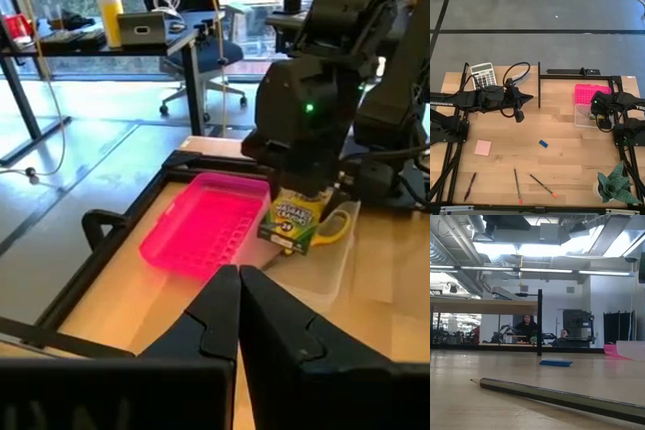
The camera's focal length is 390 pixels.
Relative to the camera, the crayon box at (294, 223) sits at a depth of 0.5 metres.
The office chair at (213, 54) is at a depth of 2.6 metres.
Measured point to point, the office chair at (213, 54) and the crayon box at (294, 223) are 2.4 metres apart.
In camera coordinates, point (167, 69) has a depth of 3.2 metres.
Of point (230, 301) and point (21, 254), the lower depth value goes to point (230, 301).
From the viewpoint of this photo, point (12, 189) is 2.4 metres away.
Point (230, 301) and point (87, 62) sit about 4.3 metres from each other.
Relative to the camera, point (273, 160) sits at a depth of 0.5 metres.
